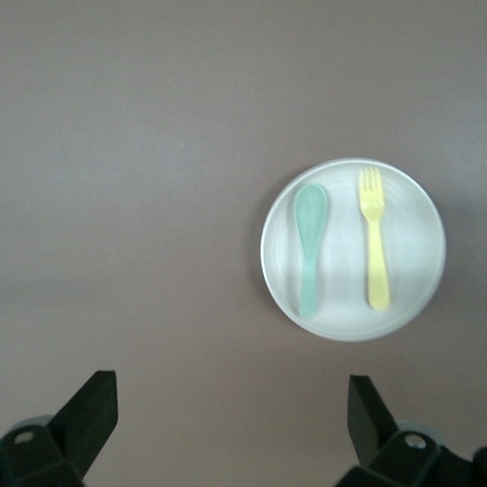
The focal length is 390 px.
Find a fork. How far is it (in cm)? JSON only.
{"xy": [370, 183], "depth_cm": 43.5}
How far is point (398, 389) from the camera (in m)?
0.47
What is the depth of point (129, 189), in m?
0.45
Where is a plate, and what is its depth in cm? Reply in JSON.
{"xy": [411, 223], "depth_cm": 44.1}
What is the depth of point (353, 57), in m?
0.42
